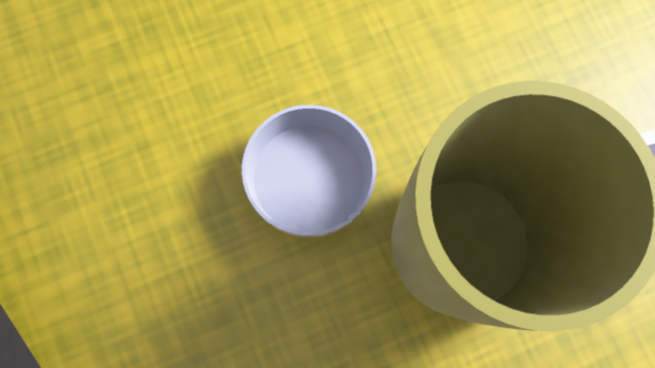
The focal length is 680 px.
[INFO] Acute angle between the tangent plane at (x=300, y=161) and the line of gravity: 90 degrees
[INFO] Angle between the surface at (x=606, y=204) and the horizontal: 88 degrees
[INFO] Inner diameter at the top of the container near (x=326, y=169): 0.051 metres
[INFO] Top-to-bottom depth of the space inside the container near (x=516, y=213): 0.097 metres
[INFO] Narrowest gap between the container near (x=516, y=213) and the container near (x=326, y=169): 0.012 metres
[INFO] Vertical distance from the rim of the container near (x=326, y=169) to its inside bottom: 0.018 metres
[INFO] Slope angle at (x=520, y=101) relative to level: 89 degrees
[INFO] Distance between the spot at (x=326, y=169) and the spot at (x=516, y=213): 0.083 metres
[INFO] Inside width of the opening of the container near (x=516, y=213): 0.064 metres
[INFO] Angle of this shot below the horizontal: 78 degrees
